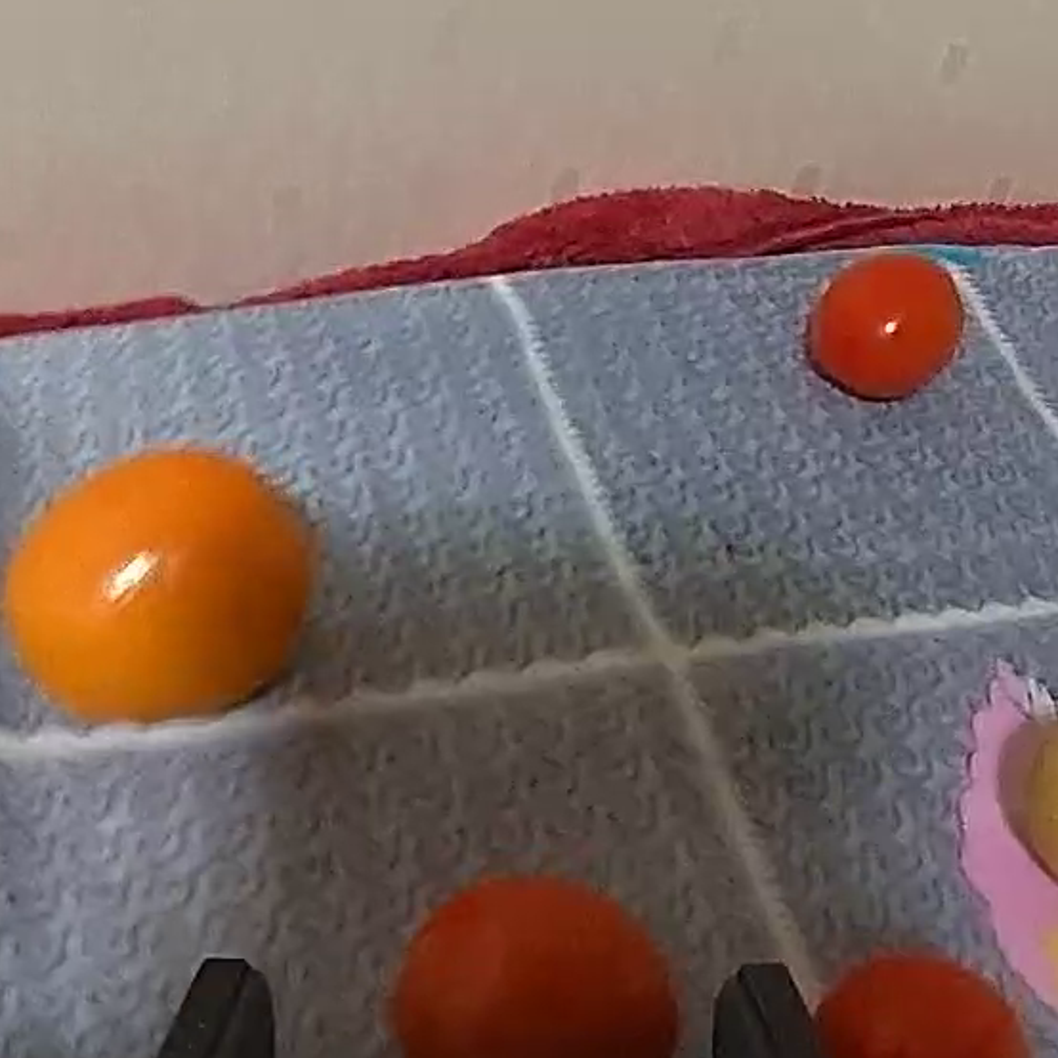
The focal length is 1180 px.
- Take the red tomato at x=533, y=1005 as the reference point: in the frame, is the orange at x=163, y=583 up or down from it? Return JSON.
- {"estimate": "up"}
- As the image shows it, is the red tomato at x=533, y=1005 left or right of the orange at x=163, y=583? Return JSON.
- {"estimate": "right"}
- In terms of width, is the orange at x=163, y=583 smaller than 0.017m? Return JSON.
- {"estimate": false}
